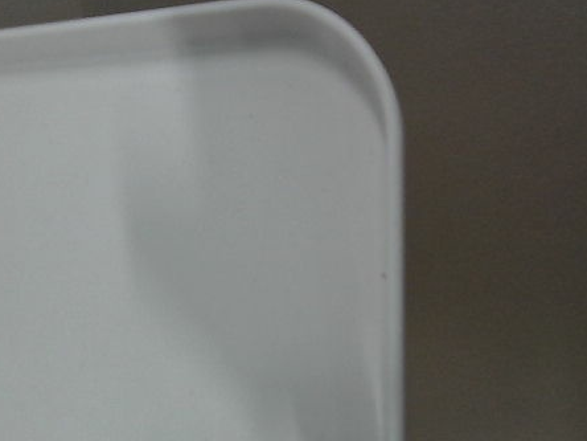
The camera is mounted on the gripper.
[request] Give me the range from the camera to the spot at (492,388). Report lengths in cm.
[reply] About 27.6 cm.
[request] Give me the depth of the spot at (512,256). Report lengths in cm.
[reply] About 26.2 cm.
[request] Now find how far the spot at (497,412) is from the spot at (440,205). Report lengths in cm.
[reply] About 9.9 cm.
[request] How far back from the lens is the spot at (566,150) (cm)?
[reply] About 24.6 cm.
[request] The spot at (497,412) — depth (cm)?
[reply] About 27.7 cm.
